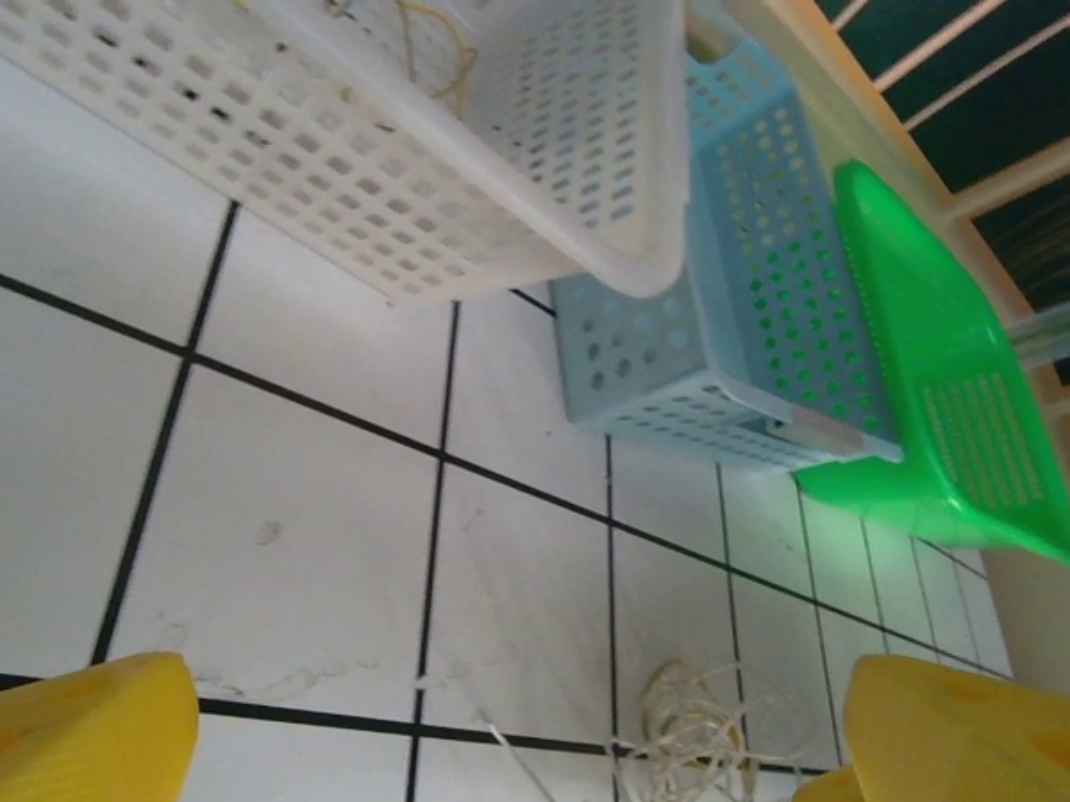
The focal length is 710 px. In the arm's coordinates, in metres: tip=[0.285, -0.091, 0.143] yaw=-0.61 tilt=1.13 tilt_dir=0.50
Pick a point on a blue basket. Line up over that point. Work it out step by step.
Blue basket: at (743, 304)
Where the gripper would land: (160, 740)
Offset right in the picture ≈ 0.318 m
Offset up in the picture ≈ 0.293 m
Picture right, in the arm's axes = (cos(yaw), sin(yaw)) = (cos(-0.61), sin(-0.61)) = (0.820, -0.573)
Picture up, in the arm's axes = (-sin(yaw), cos(yaw)) = (0.573, 0.820)
Move = offset right · picture right + offset up · picture up = 0.318 · (0.820, -0.573) + 0.293 · (0.573, 0.820) = (0.429, 0.058) m
Goal = tip + move = (0.285, -0.091) + (0.429, 0.058) = (0.714, -0.033) m
Length of the move = √(0.429² + 0.058²) = 0.433 m
Lined up before the move (within 0.02 m)? 0.433 ≥ 0.02, so no
